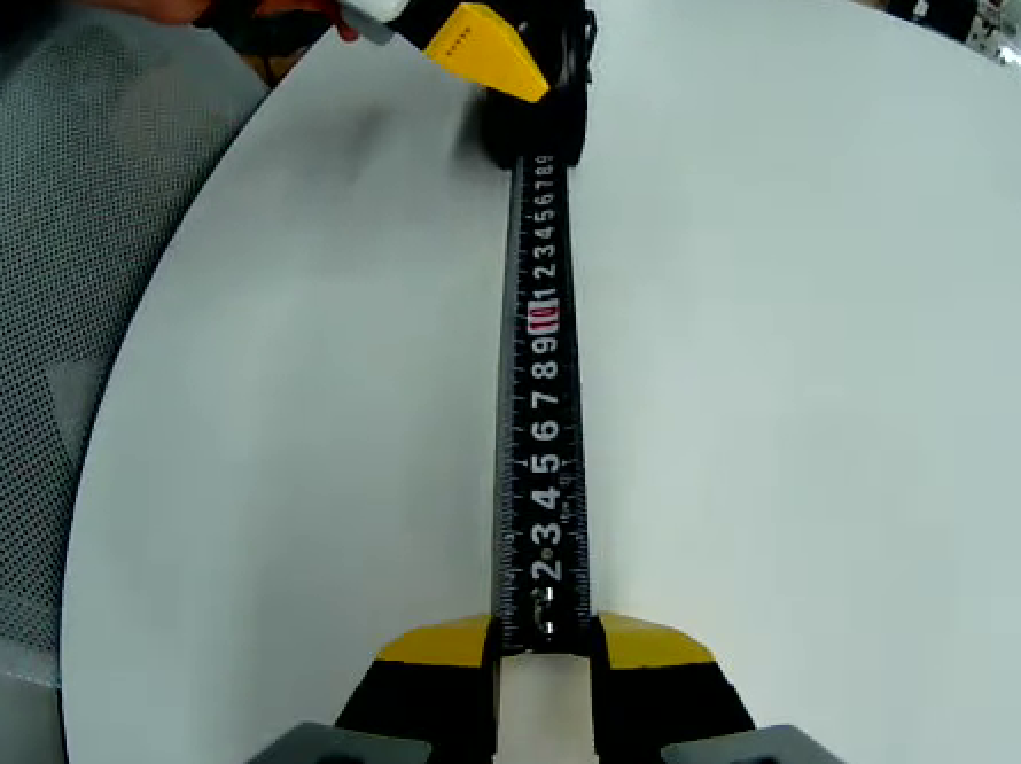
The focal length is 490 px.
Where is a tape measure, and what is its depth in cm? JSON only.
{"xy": [542, 542], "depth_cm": 11.8}
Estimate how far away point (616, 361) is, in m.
0.164
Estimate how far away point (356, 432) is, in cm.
15.9
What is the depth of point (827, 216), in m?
0.190
